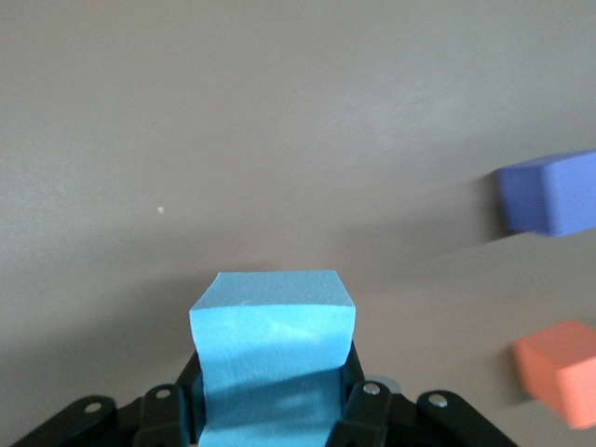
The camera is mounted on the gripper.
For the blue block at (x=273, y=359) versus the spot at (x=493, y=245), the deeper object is the spot at (x=493, y=245).
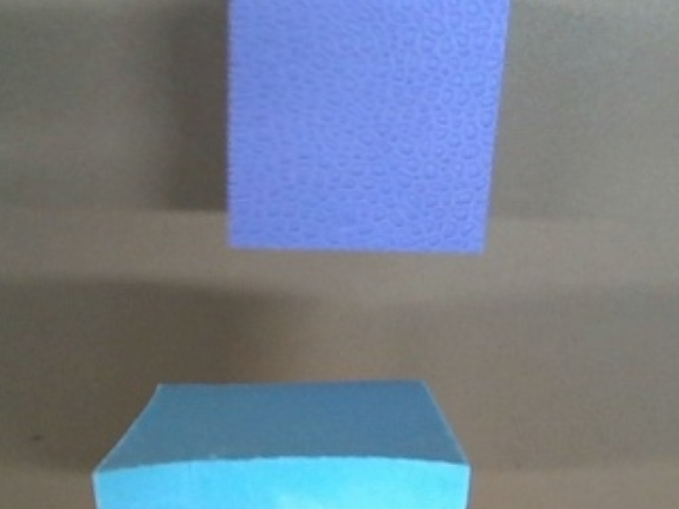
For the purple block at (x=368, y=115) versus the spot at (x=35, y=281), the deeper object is the spot at (x=35, y=281).
